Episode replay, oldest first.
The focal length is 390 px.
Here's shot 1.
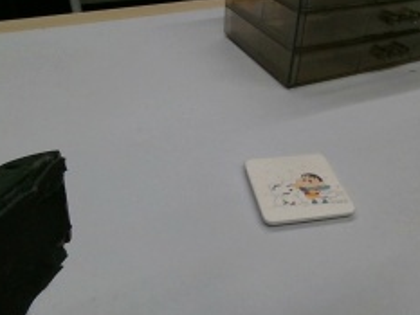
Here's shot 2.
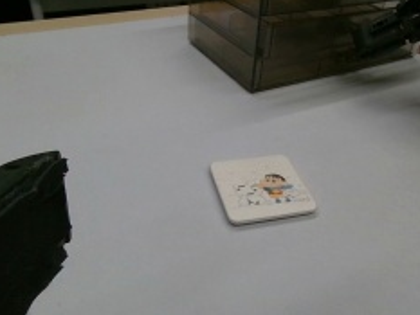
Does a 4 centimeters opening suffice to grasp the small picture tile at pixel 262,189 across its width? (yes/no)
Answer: No.
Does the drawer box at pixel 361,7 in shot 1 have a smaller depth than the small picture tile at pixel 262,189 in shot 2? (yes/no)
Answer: No.
